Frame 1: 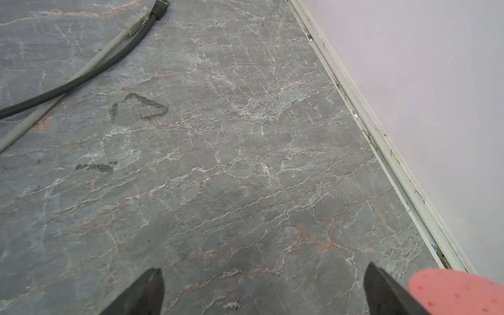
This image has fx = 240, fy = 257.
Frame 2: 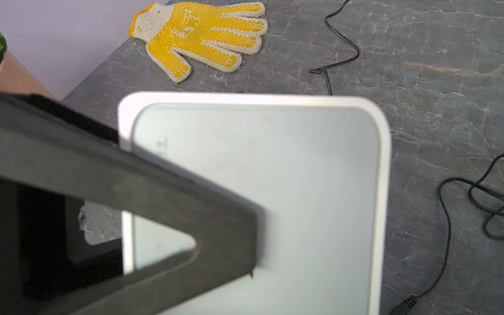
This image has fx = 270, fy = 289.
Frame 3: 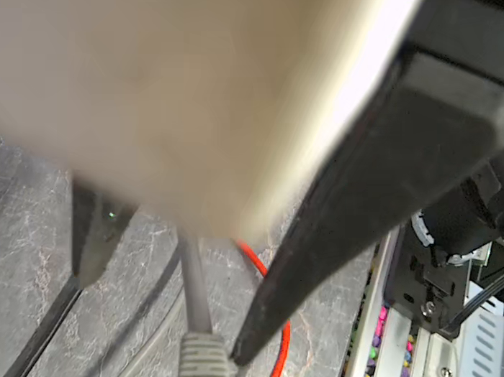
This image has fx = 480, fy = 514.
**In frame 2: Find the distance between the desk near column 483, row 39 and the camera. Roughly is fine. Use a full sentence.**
The distance from the camera to the desk near column 483, row 39 is 30 cm.

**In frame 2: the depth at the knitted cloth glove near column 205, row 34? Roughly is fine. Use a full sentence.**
The distance from the camera to the knitted cloth glove near column 205, row 34 is 41 cm.

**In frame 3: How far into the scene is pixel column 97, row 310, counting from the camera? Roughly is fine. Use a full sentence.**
Pixel column 97, row 310 is at a depth of 32 cm.

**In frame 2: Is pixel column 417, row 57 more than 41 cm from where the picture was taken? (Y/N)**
N

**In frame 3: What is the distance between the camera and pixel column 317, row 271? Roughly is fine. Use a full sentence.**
Pixel column 317, row 271 sits 10 cm from the camera.

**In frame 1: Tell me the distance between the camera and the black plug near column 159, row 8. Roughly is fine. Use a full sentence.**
Relative to the camera, the black plug near column 159, row 8 sits at a depth of 30 cm.

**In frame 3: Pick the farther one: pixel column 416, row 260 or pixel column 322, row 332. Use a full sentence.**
Ranking pixel column 416, row 260 and pixel column 322, row 332 by depth, the farther comes out as pixel column 416, row 260.

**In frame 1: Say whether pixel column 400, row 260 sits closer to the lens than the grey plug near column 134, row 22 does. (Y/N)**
Y

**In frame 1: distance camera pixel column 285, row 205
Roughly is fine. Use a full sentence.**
From the lens, pixel column 285, row 205 is about 21 cm away.

